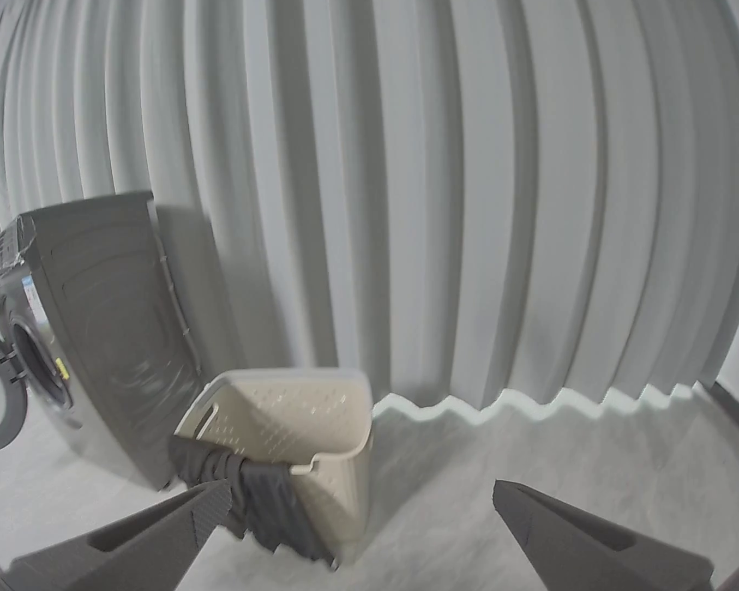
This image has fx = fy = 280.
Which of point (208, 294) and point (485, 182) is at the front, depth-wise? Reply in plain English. Looking at point (208, 294) and point (485, 182), what sits nearer the lens is point (485, 182).
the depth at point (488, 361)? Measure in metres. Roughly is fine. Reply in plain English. Seen from the camera, point (488, 361) lies at a depth of 0.86 m.
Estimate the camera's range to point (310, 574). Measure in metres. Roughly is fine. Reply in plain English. The distance from the camera to point (310, 574) is 0.43 m.
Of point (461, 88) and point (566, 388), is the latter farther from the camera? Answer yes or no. yes
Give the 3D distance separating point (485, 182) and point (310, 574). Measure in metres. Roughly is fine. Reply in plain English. Measured in 3D, the distance from point (485, 182) to point (310, 574) is 1.06 m.
